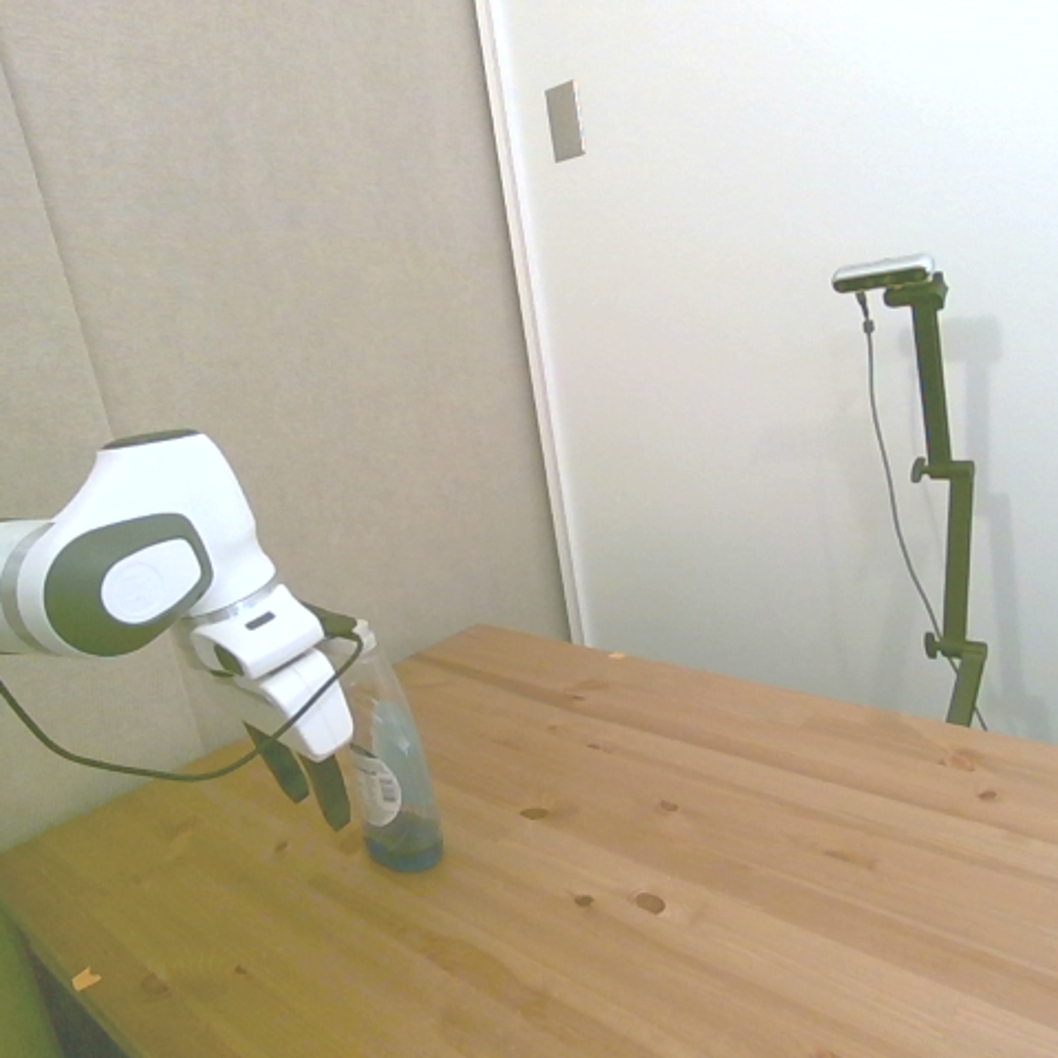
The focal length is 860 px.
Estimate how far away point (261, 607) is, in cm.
65.6
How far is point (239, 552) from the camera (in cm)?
64.6
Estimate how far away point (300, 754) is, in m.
0.686
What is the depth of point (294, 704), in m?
0.626
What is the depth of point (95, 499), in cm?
57.3
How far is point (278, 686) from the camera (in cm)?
62.3
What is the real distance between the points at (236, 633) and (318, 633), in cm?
5.7
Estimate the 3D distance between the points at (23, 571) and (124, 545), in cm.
6.3
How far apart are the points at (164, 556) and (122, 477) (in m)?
0.065
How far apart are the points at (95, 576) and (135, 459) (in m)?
0.095
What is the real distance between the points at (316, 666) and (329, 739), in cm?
5.5
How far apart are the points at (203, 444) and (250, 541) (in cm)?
7.9
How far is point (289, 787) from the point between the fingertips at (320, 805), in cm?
3.8
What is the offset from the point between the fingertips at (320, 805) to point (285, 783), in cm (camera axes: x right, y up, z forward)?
-3.5, 1.6, 1.2
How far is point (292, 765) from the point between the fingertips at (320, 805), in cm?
4.6
